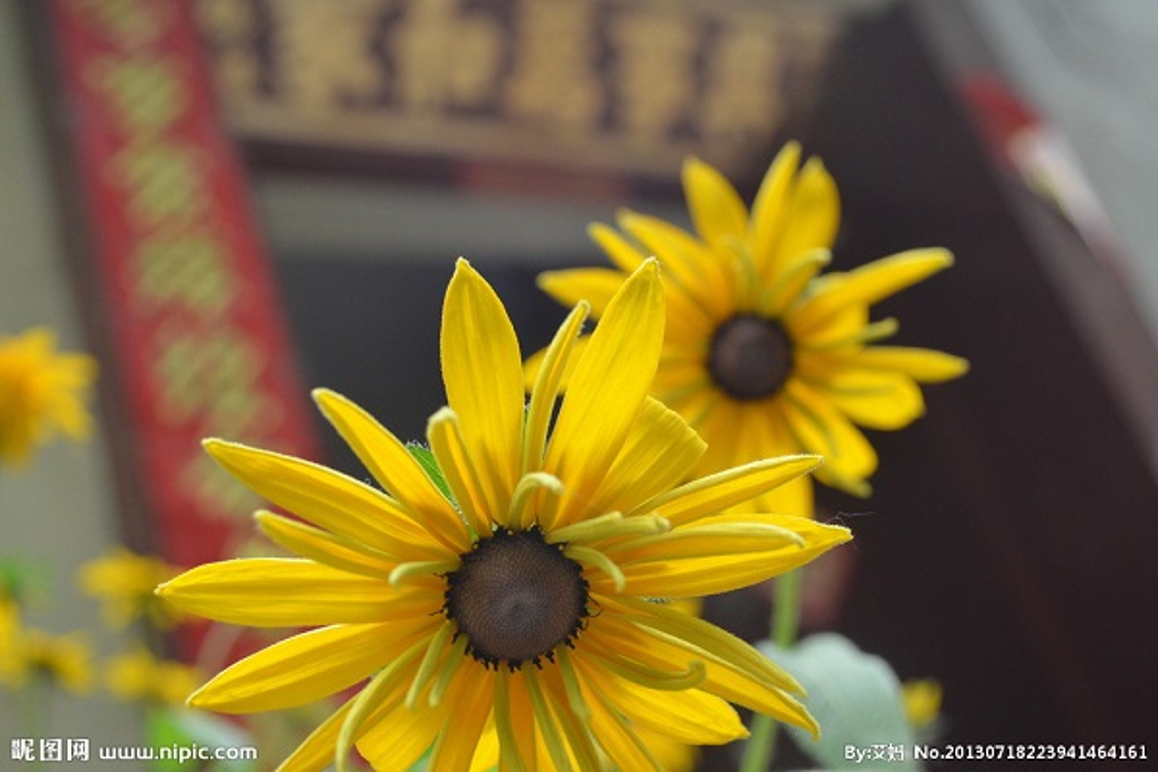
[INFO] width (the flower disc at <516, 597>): 2 centimetres
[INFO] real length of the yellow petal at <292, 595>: 4 centimetres
